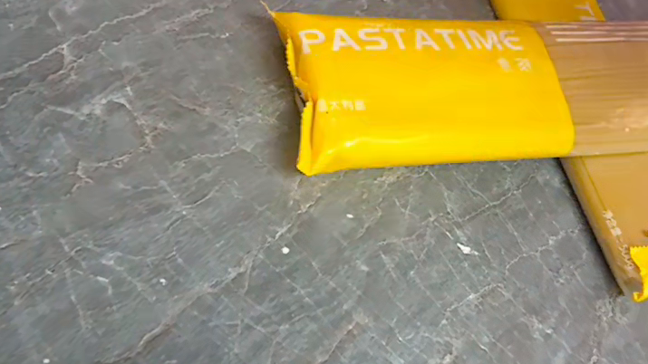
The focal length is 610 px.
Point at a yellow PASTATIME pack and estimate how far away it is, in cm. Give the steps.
Position in the image: (416, 92)
Endpoints: (420, 21), (431, 163)
Span in the image = sqrt((431 - 420)^2 + (163 - 21)^2) = 142 px
Real span: about 7.4 cm
Depth = focal length * real span / span in the image = 610 * 7.4 / 142 = 31.8 cm
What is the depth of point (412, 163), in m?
0.299
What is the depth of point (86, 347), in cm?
21.3
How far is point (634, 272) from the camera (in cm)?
31.6
